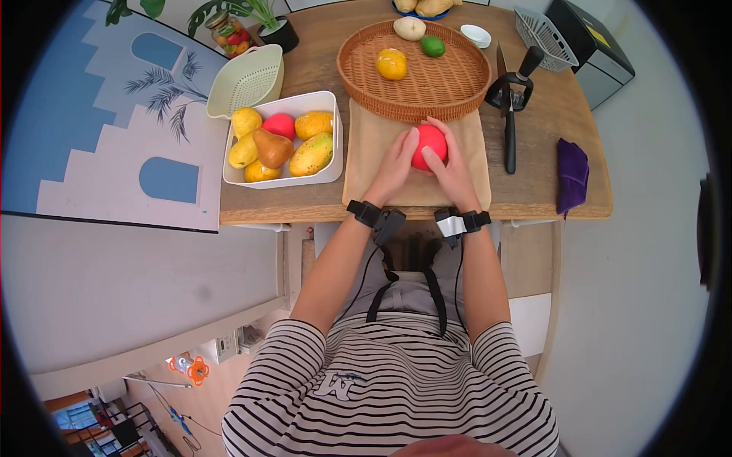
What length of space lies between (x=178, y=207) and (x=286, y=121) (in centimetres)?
30.7

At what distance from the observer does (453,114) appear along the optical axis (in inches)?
15.29

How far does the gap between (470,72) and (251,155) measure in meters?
0.535

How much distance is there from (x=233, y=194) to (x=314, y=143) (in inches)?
10.37

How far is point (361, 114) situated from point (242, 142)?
0.830ft

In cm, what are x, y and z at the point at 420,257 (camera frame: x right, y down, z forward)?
(28.8, 11.9, 106.8)

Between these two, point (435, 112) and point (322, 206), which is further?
point (322, 206)

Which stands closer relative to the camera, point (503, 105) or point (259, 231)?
point (503, 105)

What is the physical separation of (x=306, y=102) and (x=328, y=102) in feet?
0.155

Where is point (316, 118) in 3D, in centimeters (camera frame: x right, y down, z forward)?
(-8.3, -22.7, 42.7)

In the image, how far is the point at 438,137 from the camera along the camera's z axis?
343 mm

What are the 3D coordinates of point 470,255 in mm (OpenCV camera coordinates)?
(192, 40, 368)

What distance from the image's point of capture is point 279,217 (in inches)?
19.41

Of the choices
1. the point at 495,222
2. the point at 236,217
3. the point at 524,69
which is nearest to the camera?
the point at 524,69

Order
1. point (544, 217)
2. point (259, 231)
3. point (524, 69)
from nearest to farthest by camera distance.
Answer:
point (524, 69) → point (544, 217) → point (259, 231)

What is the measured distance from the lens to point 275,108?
42.7cm

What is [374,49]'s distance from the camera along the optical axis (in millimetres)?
465

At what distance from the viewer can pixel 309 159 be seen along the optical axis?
16.30 inches

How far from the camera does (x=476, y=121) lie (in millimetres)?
408

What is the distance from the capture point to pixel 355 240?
15.06 inches

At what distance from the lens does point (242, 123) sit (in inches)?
15.35

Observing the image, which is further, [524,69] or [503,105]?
[503,105]

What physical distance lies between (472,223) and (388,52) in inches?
15.38
